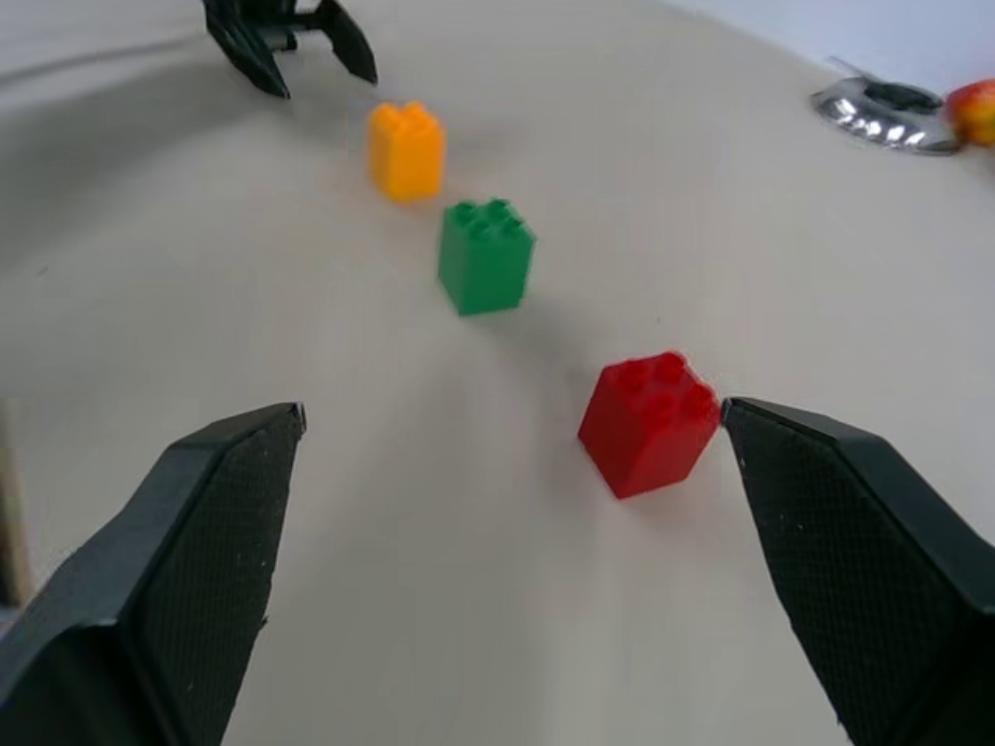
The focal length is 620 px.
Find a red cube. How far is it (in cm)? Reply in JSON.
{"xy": [650, 420], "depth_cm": 19.6}
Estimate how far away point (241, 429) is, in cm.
8.2
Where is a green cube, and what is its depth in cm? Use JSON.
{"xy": [485, 252], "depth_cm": 25.4}
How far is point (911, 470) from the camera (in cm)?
6.9
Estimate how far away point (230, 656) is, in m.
0.071
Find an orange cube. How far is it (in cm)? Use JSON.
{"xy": [406, 143], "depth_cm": 31.8}
